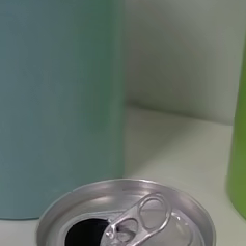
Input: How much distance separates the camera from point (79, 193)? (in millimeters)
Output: 128 millimeters.
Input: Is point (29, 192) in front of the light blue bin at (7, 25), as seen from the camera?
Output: No.
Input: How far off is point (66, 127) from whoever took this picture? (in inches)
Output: 10.1 inches.
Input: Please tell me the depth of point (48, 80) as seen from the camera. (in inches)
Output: 9.5 inches.
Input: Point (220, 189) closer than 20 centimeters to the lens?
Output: No.
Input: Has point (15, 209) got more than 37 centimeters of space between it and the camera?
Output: No.
